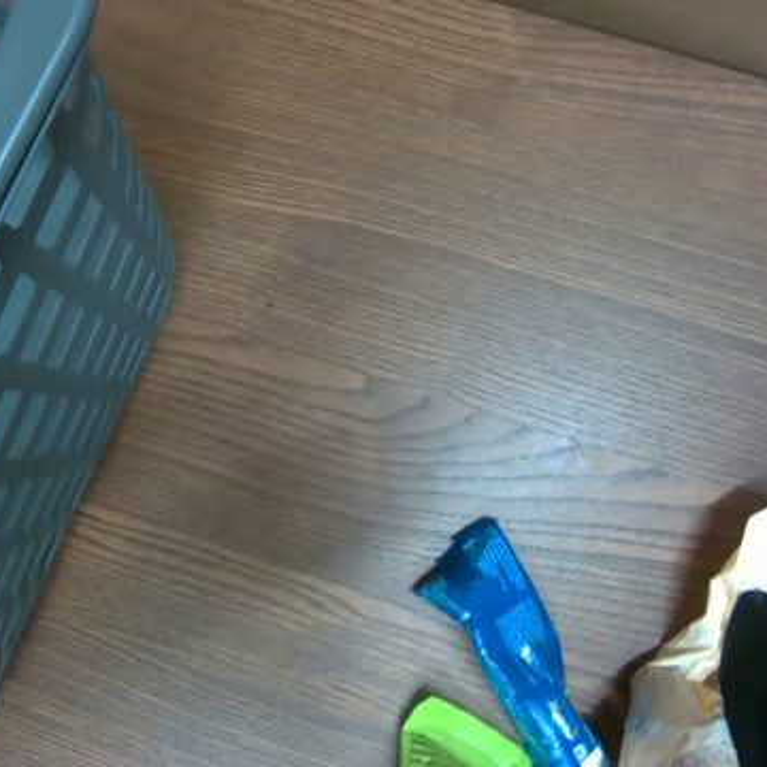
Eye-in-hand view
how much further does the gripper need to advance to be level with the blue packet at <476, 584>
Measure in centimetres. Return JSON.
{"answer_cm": 22.1}
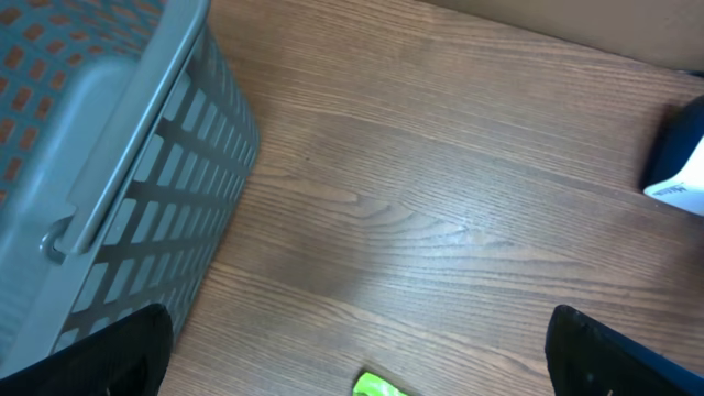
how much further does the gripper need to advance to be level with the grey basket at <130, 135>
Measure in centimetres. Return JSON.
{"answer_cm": 7.6}
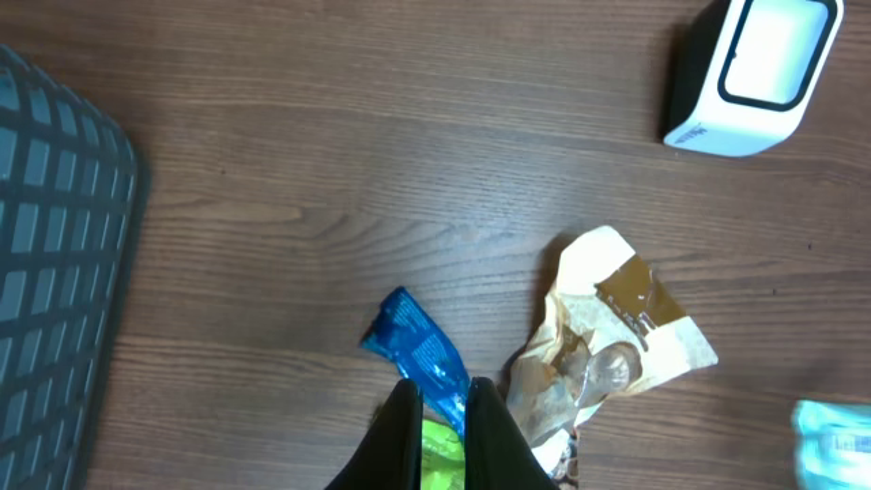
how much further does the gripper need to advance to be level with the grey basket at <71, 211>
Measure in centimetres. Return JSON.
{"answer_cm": 17.8}
